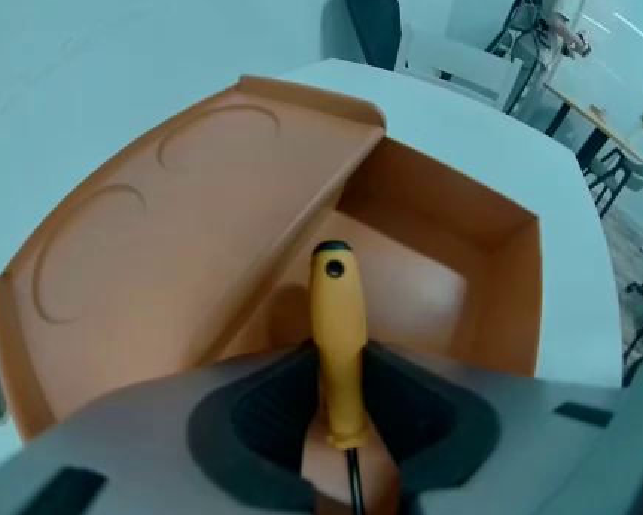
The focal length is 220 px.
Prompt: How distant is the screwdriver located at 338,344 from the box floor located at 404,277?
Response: Approx. 6.8 cm

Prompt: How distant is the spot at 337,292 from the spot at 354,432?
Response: Approx. 7.2 cm

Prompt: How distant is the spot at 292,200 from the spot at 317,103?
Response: Approx. 9.0 cm

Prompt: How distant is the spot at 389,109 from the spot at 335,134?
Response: Approx. 24.2 cm

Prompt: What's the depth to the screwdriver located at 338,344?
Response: Approx. 10.3 cm

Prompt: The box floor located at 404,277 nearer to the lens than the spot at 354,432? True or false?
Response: False

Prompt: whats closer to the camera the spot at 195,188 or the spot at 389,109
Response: The spot at 195,188

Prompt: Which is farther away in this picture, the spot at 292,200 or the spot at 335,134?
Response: The spot at 335,134

